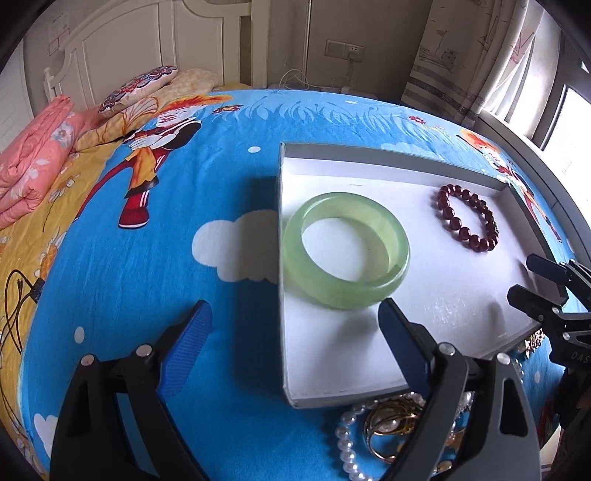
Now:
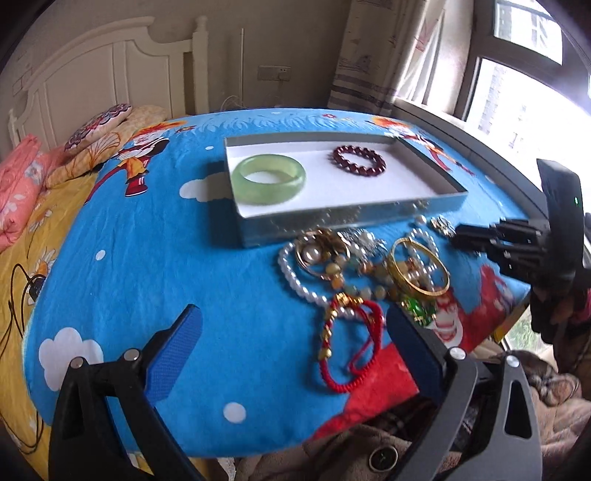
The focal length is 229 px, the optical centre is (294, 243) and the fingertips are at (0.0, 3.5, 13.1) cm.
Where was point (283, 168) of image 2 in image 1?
[372, 222]
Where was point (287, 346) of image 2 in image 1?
out of view
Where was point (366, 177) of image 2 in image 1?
[477, 252]
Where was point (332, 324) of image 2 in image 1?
out of view
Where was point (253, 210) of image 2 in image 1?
[312, 325]
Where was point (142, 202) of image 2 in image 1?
[136, 249]
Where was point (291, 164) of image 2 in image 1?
[387, 224]
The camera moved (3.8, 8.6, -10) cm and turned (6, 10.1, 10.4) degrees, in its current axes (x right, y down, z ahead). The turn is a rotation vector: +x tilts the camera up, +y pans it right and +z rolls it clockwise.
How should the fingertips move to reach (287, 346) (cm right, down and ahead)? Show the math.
In image 1: out of view, so can't triangulate
Estimated depth ≈ 13.0 cm
Right of the camera ≈ -0.4 cm
Down from the camera ≈ 6.3 cm
Offset = (right, down, depth) - fingertips = (-0.4, 6.3, 13.0) - (0.0, 3.5, 13.1) = (-0.4, 2.8, -0.1) cm
Would the fingertips close on that exact spot? no
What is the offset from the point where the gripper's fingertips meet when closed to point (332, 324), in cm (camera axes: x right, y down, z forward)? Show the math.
In image 1: out of view, so can't triangulate
Estimated depth ≈ 13.6 cm
Right of the camera ≈ 2.4 cm
Down from the camera ≈ 5.1 cm
Offset = (right, down, depth) - fingertips = (2.4, 5.1, 13.6) - (0.0, 3.5, 13.1) = (2.4, 1.6, 0.5) cm
Would the fingertips close on that exact spot? maybe
